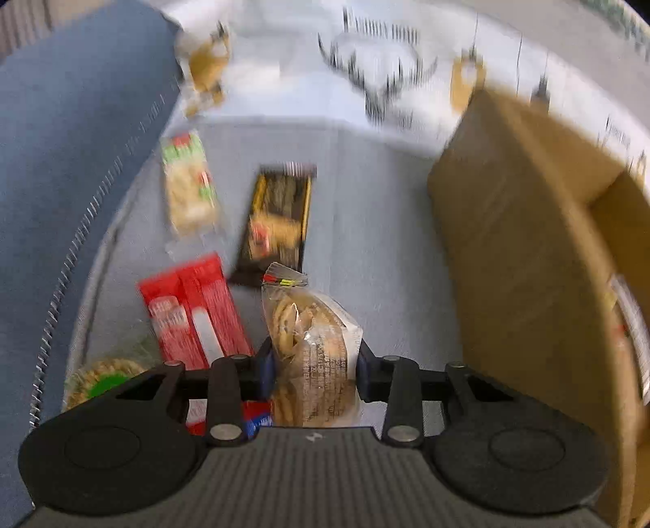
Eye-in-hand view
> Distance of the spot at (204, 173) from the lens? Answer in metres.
0.22 metres from the camera.
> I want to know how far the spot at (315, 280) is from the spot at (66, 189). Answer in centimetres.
Just about 19 centimetres.
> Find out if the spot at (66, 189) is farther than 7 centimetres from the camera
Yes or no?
yes
